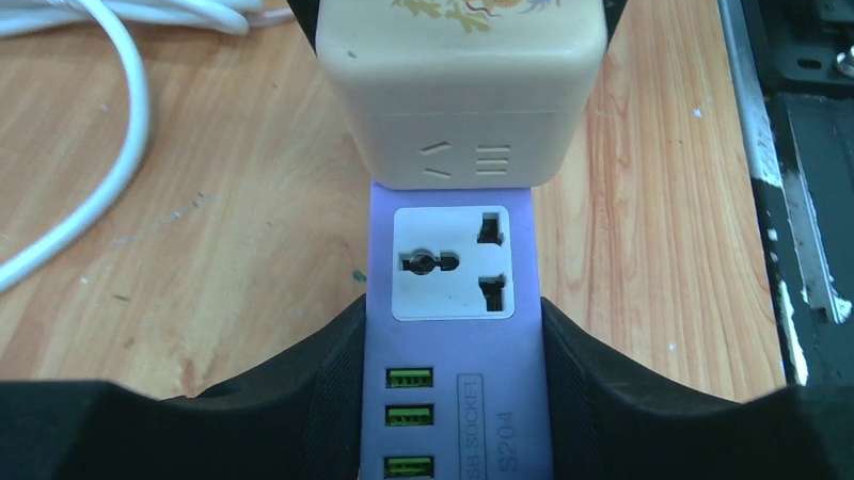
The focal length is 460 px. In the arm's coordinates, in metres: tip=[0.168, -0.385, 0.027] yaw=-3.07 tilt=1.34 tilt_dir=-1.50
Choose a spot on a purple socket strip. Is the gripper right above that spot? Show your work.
Purple socket strip: pixel (485, 449)
Going straight down, the gripper lands at: (458, 303)
Gap right in the picture ≈ 0.008 m
Gap up in the picture ≈ -0.044 m
Picture right, in the arm's axes = (cos(yaw), sin(yaw)) = (cos(-3.07), sin(-3.07)) = (-0.997, -0.072)
Picture up, in the arm's axes = (-sin(yaw), cos(yaw)) = (0.072, -0.997)
Move = gap right · picture right + gap up · picture up = 0.008 · (-0.997, -0.072) + (-0.044) · (0.072, -0.997) = (-0.011, 0.043) m
Goal = tip + move = (0.168, -0.385) + (-0.011, 0.043) = (0.157, -0.342) m
Length of the move = √((-0.011)² + 0.043²) = 0.044 m
Lined up (within 0.02 m)? 0.044 ≥ 0.02, so no
